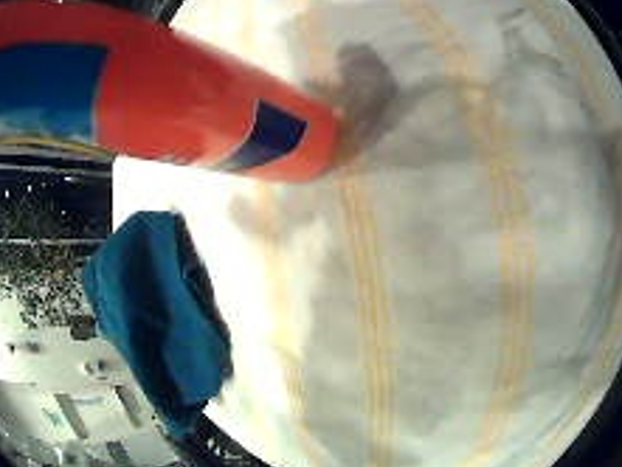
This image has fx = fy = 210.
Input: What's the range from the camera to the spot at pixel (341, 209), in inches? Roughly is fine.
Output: 4
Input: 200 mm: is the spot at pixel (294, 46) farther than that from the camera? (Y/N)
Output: N.
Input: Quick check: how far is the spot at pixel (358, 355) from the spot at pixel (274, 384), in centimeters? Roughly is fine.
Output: 9
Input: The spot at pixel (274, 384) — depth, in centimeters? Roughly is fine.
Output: 15
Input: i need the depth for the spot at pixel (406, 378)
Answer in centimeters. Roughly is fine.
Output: 10
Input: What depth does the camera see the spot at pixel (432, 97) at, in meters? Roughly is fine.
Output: 0.08
